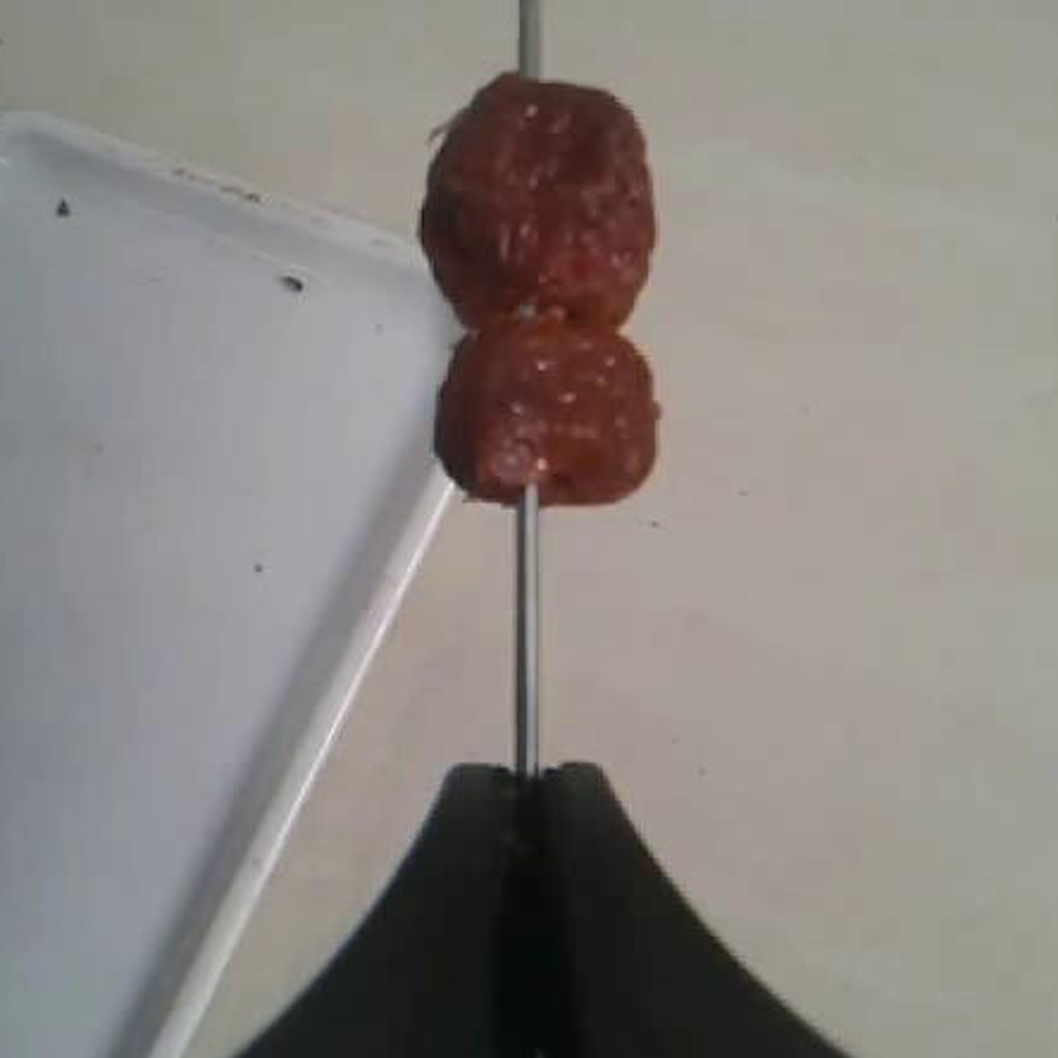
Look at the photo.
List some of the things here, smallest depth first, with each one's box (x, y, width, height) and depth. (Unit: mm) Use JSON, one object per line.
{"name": "brown meatball", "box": [436, 315, 224, 190], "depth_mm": 110}
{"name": "brown meatball", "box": [419, 74, 236, 252], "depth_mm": 112}

